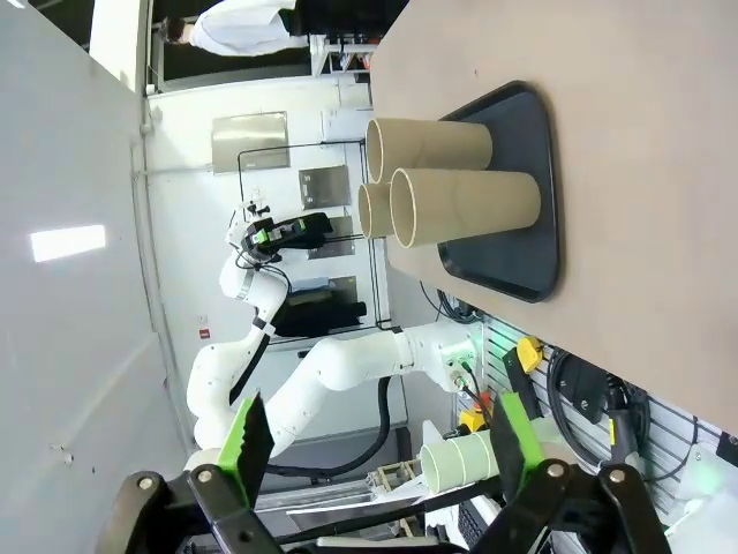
farther object (the spot at pixel <113, 473> | the spot at pixel <717, 192>): the spot at pixel <113, 473>
d(the cups at <467, 206>, the spot at pixel <113, 473>): 306.7 cm
lens-to-cups at <467, 206> distance: 41.6 cm
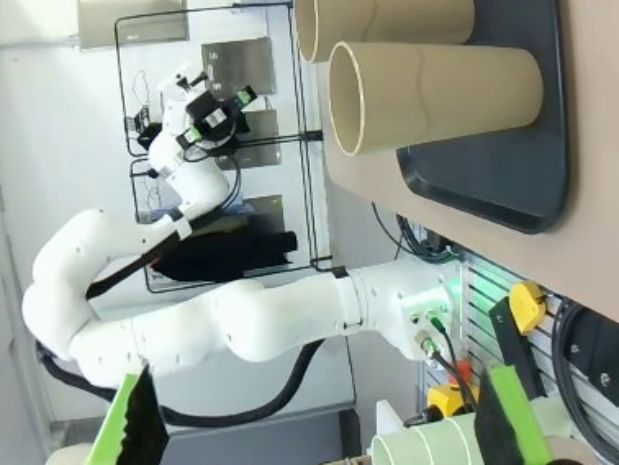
farther object (the spot at pixel <367, 118> | the spot at pixel <4, 320>): the spot at pixel <4, 320>
d(the cups at <436, 97>, the spot at pixel <4, 320>): 418.5 cm
lens-to-cups at <436, 97> distance: 41.2 cm
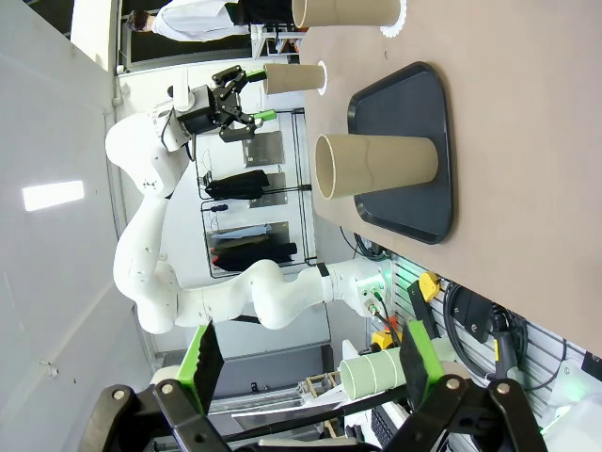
farther object (the tray cup at <376, 165> | the spot at pixel <98, 297>): the spot at pixel <98, 297>
d(the tray cup at <376, 165>, the spot at pixel <474, 29>): 21.2 cm
lens-to-spot at pixel <474, 29> distance: 31.0 cm
